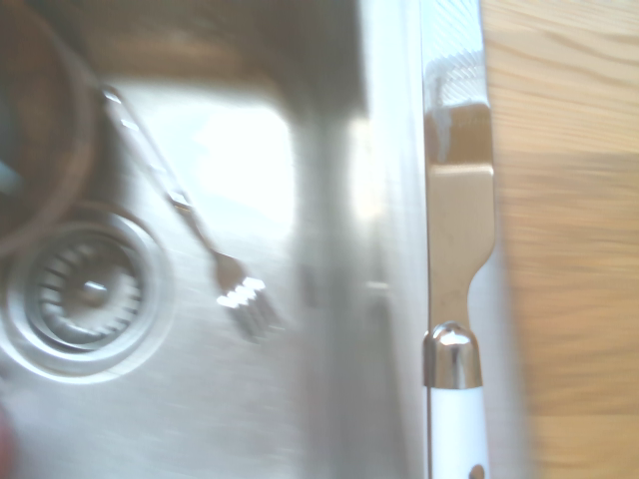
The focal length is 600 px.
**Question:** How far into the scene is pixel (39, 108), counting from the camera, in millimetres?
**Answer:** Roughly 406 millimetres from the viewpoint.

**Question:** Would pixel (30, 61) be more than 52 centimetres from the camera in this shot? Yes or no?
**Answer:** no

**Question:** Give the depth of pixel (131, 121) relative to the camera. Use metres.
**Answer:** Approximately 0.407 metres.

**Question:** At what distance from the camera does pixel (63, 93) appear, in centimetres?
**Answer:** 40.1 centimetres or so.

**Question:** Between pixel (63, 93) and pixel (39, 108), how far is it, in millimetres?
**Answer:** That's roughly 21 millimetres.

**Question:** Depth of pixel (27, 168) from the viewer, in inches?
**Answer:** I'd say 15.9 inches.

